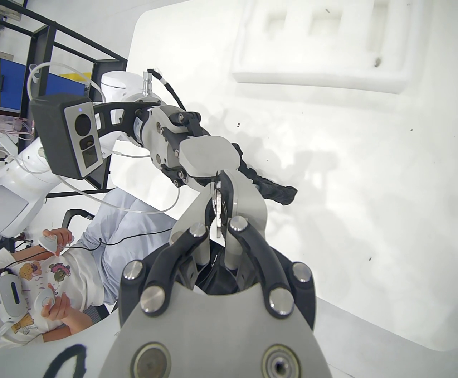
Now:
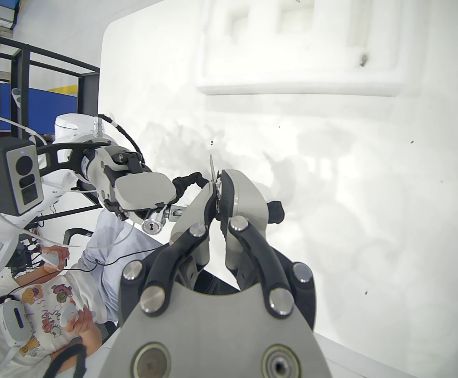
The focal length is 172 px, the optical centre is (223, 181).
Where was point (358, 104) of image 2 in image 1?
[369, 98]
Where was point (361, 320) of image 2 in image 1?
[364, 284]
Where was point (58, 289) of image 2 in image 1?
[56, 268]
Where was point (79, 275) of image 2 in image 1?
[79, 254]
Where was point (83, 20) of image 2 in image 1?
[98, 10]
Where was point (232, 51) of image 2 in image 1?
[268, 46]
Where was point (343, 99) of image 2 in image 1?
[357, 93]
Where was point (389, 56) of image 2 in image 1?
[397, 61]
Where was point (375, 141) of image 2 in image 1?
[382, 128]
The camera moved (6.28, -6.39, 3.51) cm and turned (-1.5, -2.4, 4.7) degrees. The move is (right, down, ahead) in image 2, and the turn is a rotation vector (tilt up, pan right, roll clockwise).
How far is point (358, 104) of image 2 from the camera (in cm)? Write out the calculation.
Same point in image 1: (369, 98)
Lens distortion: too large to triangulate
Estimated depth ≈ 22.7 cm
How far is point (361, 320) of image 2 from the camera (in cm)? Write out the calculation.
Same point in image 1: (364, 284)
Lens distortion: too large to triangulate
Estimated depth ≈ 24.7 cm
